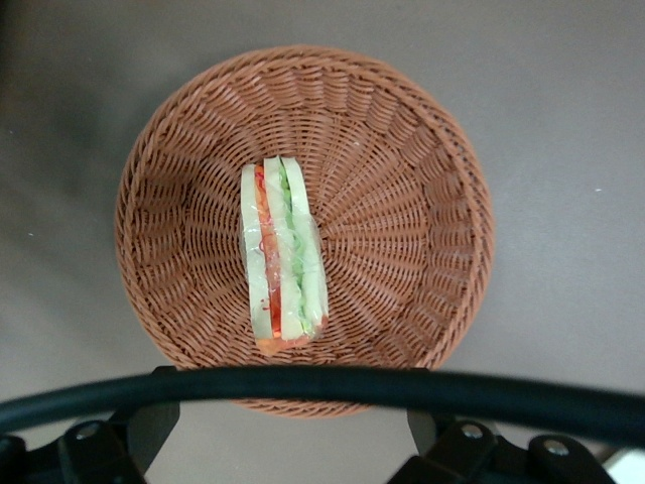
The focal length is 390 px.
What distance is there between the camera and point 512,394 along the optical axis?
0.101m

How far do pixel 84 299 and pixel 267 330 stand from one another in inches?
9.50

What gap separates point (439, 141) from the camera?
0.282 m

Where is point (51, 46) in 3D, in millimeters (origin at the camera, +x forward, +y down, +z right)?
(329, -169, -231)

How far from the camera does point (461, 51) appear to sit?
0.315 m

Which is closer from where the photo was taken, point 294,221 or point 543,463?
point 543,463

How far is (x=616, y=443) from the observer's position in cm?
9.2

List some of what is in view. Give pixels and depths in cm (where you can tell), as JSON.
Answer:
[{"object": "black cable", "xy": [323, 385]}, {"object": "wrapped sandwich", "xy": [282, 252], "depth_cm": 26.5}, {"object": "reddish-brown wicker basket", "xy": [403, 152], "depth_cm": 31.9}]

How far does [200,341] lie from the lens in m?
0.344

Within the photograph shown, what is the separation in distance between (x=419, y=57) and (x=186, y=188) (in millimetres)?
224

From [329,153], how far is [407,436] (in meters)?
0.289

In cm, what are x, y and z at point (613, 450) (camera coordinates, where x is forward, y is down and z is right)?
(38.4, 20.0, 28.4)

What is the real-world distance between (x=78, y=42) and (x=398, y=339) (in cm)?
37.2

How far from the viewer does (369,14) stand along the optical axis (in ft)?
1.027

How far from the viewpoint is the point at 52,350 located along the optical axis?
0.392m

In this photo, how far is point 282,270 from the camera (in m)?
0.257

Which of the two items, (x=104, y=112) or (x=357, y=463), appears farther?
(x=357, y=463)

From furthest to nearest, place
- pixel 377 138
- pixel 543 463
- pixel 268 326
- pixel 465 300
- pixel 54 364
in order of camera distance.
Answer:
1. pixel 54 364
2. pixel 377 138
3. pixel 465 300
4. pixel 268 326
5. pixel 543 463
